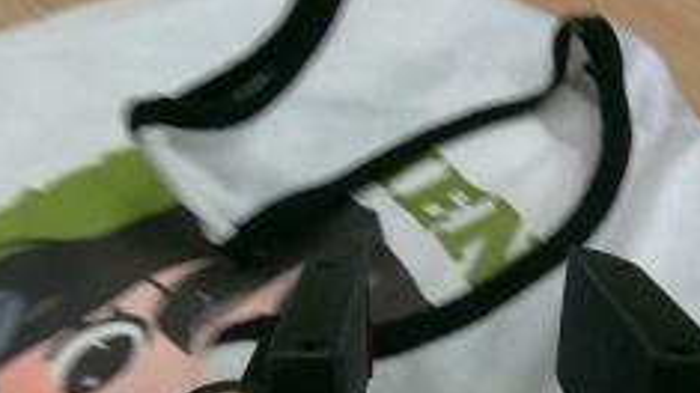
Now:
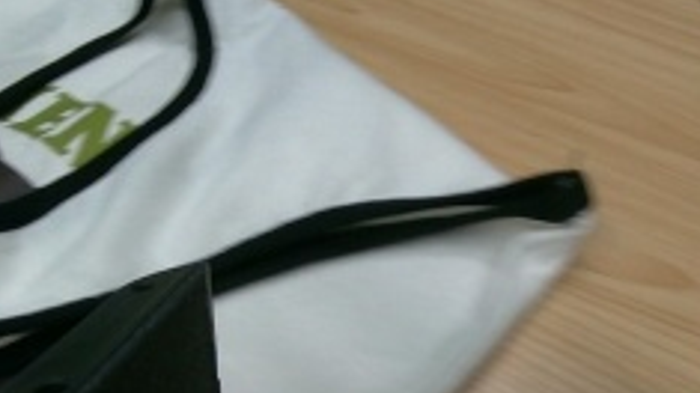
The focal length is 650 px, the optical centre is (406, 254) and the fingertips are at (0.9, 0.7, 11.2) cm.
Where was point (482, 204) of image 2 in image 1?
out of view
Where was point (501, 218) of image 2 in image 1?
out of view
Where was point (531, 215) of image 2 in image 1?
out of view
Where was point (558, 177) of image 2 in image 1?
out of view
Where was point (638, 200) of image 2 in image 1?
out of view
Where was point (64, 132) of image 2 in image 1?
[461, 229]
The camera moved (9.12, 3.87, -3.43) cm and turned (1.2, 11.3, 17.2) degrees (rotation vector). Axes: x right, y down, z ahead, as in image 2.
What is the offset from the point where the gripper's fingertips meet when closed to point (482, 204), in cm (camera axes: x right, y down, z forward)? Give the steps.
Match in image 1: out of view, so can't triangulate
Depth by eye ~ 17.9 cm
Right of the camera = (x - centre x) * depth / focal length = (482 - 406) * 17.9 / 650 = 2.1 cm
Down from the camera = (y - centre y) * depth / focal length = (204 - 254) * 17.9 / 650 = -1.4 cm
Offset = (right, down, depth) - fingertips = (2.1, -1.4, 17.9) - (0.9, 0.7, 11.2) = (1.2, -2.1, 6.7) cm
Is that point where the fingertips would close? no
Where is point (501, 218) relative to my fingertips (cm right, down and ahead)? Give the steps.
Match in image 1: out of view, so can't triangulate
Depth by eye ~ 18.4 cm
Right of the camera = (x - centre x) * depth / focal length = (501 - 406) * 18.4 / 650 = 2.7 cm
Down from the camera = (y - centre y) * depth / focal length = (218 - 254) * 18.4 / 650 = -1.0 cm
Offset = (right, down, depth) - fingertips = (2.7, -1.0, 18.4) - (0.9, 0.7, 11.2) = (1.8, -1.7, 7.2) cm
Is that point where the fingertips would close? no
